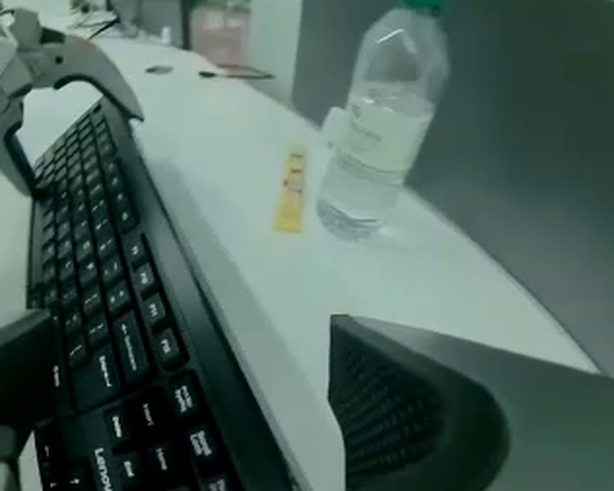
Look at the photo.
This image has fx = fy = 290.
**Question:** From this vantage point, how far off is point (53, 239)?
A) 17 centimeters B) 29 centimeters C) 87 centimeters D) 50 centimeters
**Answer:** A

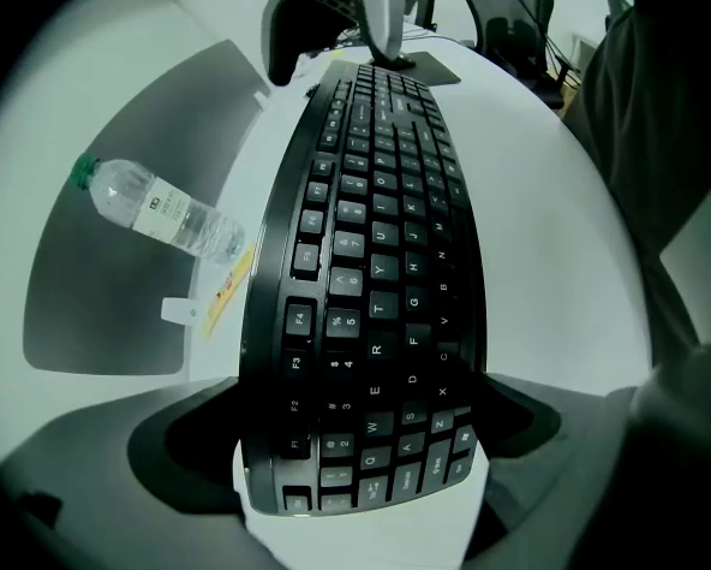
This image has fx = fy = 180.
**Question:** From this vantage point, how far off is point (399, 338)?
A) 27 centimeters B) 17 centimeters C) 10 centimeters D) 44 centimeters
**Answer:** C

